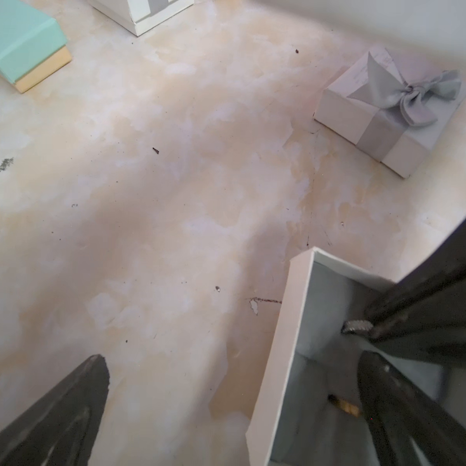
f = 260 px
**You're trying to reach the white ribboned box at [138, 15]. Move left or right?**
left

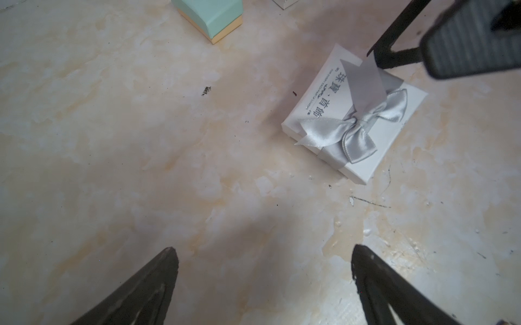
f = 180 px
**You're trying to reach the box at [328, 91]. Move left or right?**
right

